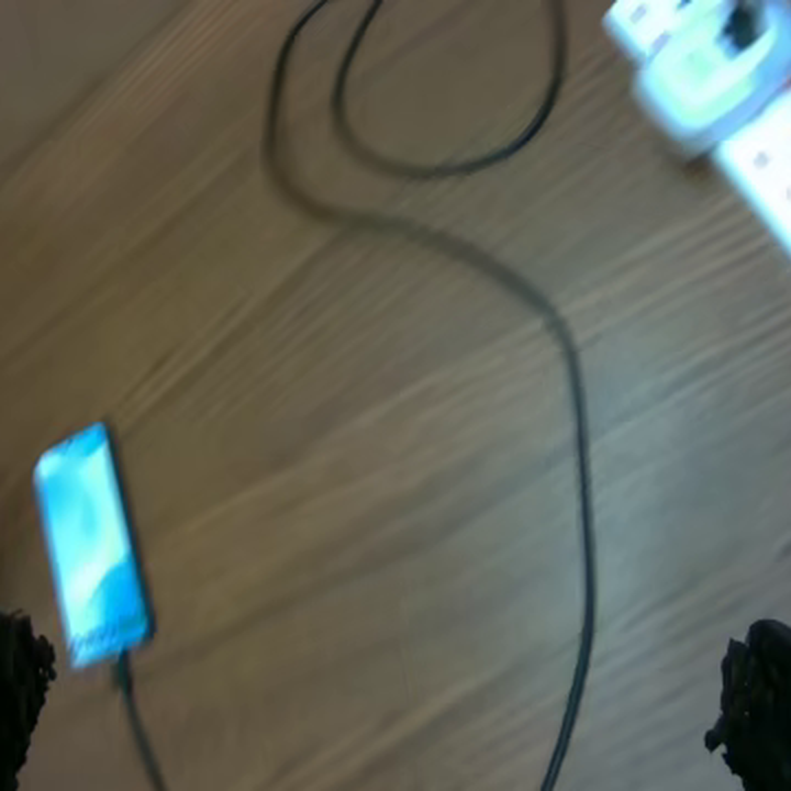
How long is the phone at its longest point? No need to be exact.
160 millimeters
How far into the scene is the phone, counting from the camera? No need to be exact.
493 millimeters
